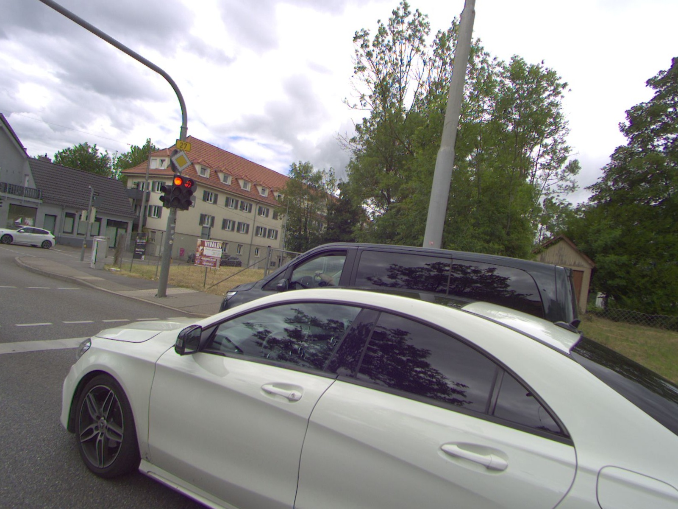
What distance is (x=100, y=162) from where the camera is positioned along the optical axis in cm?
4940

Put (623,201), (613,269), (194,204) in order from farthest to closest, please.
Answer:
(623,201), (613,269), (194,204)

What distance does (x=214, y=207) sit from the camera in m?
53.4

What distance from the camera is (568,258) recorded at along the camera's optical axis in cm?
2178

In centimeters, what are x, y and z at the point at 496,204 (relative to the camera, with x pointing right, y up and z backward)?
(482, 145, -1292)

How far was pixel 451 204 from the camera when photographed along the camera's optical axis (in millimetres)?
11623

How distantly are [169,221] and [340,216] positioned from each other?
1999cm

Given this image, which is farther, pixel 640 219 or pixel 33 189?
pixel 33 189

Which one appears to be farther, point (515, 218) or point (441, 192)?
point (515, 218)

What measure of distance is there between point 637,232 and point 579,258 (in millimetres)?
2694

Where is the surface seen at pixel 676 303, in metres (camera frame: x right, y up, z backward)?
(17.20, -2.45, -21.65)

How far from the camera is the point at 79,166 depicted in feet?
163

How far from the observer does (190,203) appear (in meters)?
11.3

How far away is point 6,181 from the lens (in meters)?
37.2

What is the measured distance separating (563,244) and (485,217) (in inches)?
484

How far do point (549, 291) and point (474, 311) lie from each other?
2383mm

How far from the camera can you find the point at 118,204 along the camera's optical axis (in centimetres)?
4335

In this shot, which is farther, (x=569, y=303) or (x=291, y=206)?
(x=291, y=206)

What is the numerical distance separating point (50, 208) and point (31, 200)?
5.53ft

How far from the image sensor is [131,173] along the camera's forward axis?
5123cm

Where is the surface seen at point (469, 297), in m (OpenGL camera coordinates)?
(0.78, -0.25, -2.51)

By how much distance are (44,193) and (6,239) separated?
9.50 m

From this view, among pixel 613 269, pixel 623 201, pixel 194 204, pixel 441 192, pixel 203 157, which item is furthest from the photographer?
pixel 203 157
